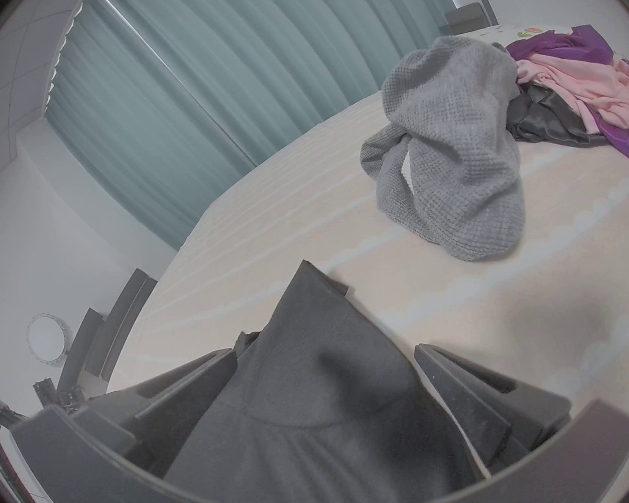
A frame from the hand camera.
[INFO] pixel (297, 296) distance from lens (meters): 0.148
[INFO] pixel (253, 374) distance from lens (meters): 0.138
[INFO] pixel (334, 398) distance from lens (meters): 0.099
[INFO] pixel (261, 137) distance from lens (meters): 1.269
[INFO] pixel (479, 170) distance from lens (meters): 0.083
[INFO] pixel (189, 138) distance from lens (meters): 1.296
[INFO] pixel (327, 189) z distance from camera (meters): 0.317
